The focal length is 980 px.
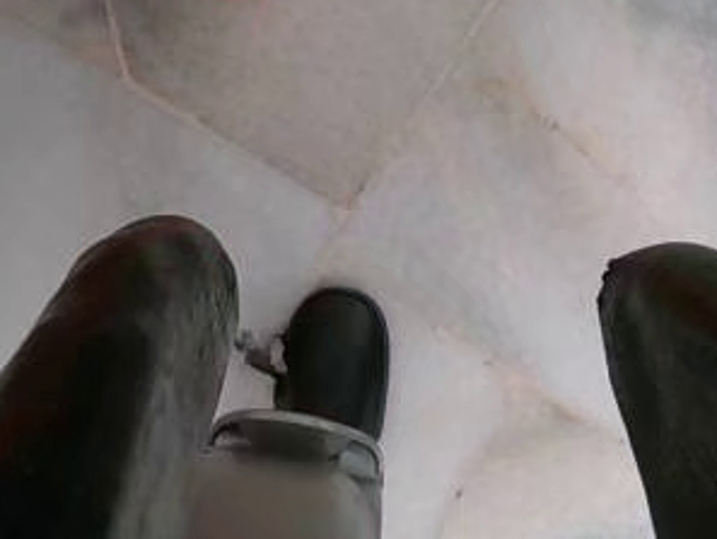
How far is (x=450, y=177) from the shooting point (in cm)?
64.7

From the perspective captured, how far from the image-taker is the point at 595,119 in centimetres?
64.4

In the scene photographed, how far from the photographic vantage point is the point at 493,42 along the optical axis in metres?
0.642

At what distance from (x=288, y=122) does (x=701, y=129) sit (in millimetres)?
276

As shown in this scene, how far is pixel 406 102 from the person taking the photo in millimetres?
645

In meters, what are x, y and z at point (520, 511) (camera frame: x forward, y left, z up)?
(0.656, -0.107, -0.161)

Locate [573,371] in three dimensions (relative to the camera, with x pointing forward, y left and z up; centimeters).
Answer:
(65.2, -14.3, -6.7)

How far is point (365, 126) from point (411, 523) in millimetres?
266

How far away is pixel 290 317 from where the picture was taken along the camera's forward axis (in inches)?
25.76

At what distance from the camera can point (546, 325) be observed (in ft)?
2.135

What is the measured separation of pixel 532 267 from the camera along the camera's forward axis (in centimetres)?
64.9

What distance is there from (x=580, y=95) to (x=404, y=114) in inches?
4.66

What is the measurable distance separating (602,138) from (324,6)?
0.206m

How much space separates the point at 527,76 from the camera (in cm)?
64.3

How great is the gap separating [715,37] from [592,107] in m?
0.095

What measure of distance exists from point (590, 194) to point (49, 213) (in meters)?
0.363

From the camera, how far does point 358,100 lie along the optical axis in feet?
2.117

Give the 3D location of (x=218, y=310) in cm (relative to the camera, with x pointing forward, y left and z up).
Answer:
(9.9, 1.4, -0.4)
